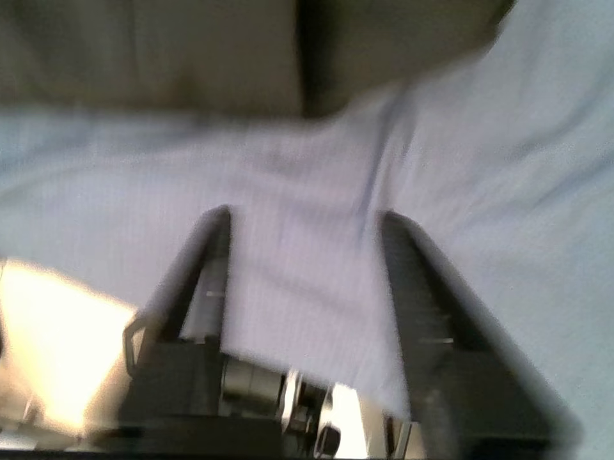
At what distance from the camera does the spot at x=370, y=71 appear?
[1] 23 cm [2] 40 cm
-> 1
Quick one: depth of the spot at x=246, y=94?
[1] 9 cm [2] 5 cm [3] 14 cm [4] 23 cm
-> 4
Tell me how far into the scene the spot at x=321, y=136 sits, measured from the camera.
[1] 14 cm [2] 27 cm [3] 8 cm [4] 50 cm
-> 2
